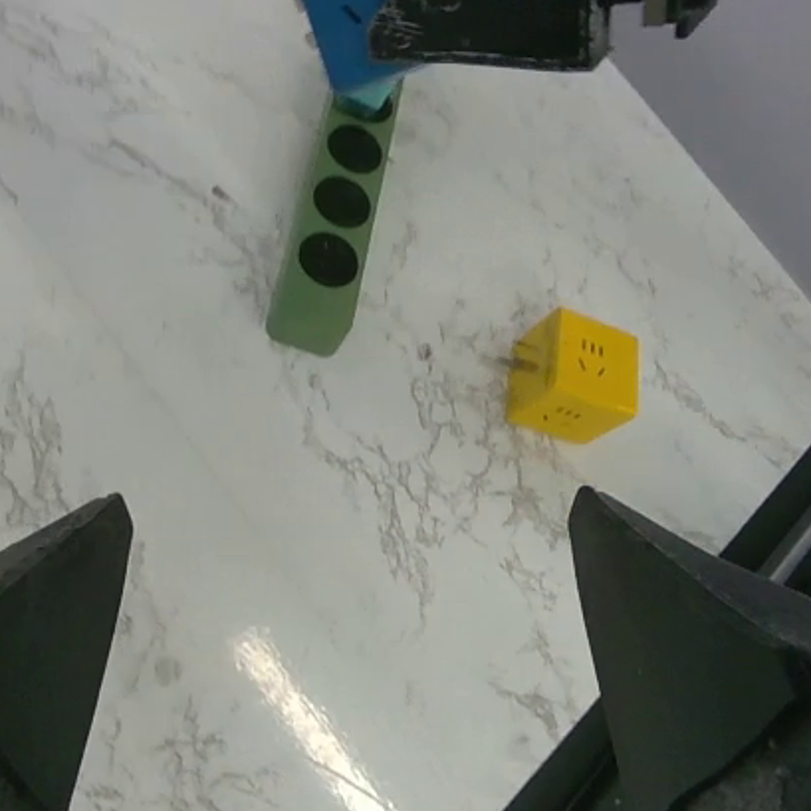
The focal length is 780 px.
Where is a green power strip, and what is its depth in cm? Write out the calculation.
Location: (320, 274)
Endpoints: (299, 207), (372, 225)
Apparent span = √((372 - 299)² + (225 - 207)²) = 75 px
True span ≈ 4.6 cm
Distance from the camera = focal length × true span / apparent span = 780 × 4.6 / 75 = 47.8 cm
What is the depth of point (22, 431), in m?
0.40
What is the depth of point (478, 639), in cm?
44.2
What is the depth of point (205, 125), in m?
0.50
